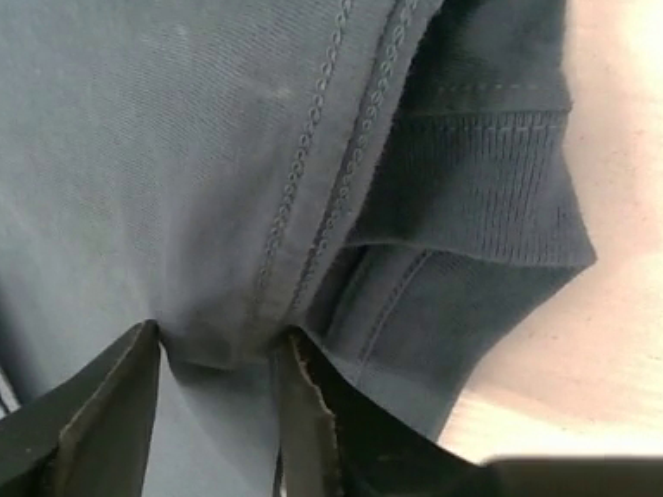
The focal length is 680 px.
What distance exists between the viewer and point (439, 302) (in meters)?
0.135

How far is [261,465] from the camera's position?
16.7cm

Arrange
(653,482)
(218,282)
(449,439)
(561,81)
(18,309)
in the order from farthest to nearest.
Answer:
(18,309) > (449,439) > (218,282) > (561,81) > (653,482)

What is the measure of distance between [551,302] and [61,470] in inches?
3.78

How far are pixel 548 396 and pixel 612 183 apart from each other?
0.153ft

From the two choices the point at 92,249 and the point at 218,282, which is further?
the point at 92,249

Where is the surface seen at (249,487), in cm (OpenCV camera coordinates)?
(-2.2, 6.3, 17.6)

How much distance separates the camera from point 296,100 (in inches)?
4.27

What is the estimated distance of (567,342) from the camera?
13.6 cm

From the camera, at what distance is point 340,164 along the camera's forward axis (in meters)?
0.111

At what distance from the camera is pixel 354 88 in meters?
0.103

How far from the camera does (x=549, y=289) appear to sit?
4.87 inches

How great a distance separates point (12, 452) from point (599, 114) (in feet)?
0.331

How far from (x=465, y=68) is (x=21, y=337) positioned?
0.479ft

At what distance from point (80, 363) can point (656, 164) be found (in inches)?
5.69

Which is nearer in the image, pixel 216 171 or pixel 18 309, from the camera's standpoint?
pixel 216 171

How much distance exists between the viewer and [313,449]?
8.7cm

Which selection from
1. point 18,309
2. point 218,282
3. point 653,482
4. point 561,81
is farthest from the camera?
point 18,309

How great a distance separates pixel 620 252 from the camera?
0.124 metres

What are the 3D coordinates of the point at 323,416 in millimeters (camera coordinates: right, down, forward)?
(-1, 23, 94)

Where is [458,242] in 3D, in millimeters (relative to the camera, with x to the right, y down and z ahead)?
(21, -1, 119)

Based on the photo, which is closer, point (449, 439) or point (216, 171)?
point (216, 171)

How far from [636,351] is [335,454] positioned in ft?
0.247
